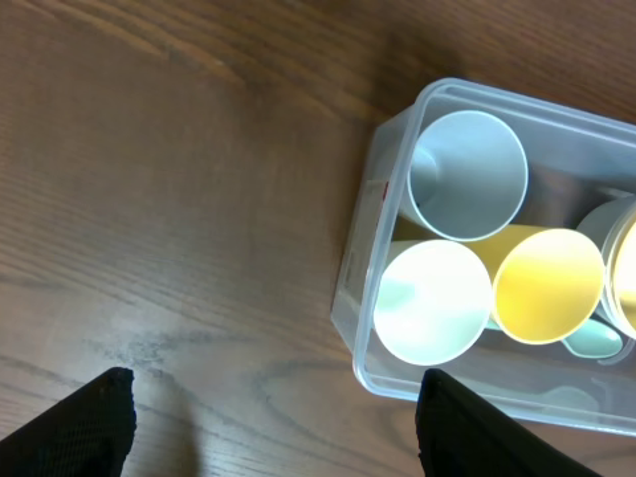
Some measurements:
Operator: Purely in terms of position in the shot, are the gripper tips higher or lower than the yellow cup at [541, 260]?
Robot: lower
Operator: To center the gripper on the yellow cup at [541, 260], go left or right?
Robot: right
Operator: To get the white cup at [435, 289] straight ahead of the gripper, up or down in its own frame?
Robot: down
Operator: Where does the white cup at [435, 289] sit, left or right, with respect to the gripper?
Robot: right
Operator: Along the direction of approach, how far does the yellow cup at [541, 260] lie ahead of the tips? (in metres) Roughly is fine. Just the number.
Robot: 0.17
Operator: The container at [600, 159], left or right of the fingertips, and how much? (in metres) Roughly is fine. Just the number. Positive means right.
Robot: 0.23
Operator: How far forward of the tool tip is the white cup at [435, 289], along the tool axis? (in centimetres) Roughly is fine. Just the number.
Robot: 15
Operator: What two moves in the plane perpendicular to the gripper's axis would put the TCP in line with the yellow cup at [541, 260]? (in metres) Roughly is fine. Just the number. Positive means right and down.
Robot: [0.18, 0.06]
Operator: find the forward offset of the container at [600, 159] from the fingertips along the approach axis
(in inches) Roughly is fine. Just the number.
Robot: 9
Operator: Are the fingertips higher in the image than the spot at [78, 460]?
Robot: yes
